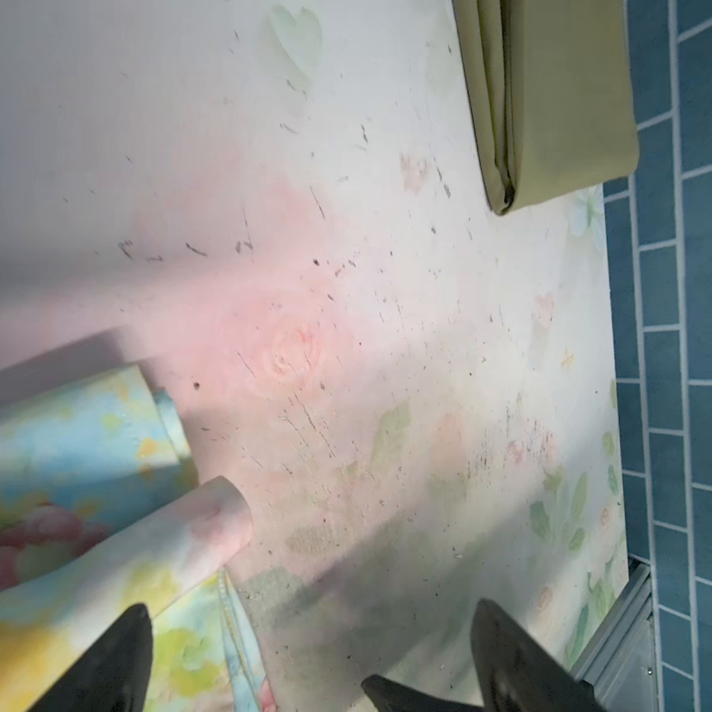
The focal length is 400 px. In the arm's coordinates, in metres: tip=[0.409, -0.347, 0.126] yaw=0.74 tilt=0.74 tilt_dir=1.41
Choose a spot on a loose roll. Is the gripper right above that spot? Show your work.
Loose roll: at (210, 524)
Going straight down, the gripper lands at: (195, 520)
Offset right in the picture ≈ 0.006 m
Offset up in the picture ≈ -0.003 m
Picture right, in the arm's axes = (cos(yaw), sin(yaw)) = (cos(0.74), sin(0.74)) = (0.738, 0.674)
Picture up, in the arm's axes = (-sin(yaw), cos(yaw)) = (-0.674, 0.738)
Move = offset right × picture right + offset up × picture up = 0.006 × (0.738, 0.674) + (-0.003) × (-0.674, 0.738) = (0.006, 0.002) m
New position = tip + move = (0.409, -0.347) + (0.006, 0.002) = (0.415, -0.345) m
Length of the move = √(0.006² + 0.002²) = 0.006 m
Lined up (within 0.02 m)? 0.006 < 0.02, so yes
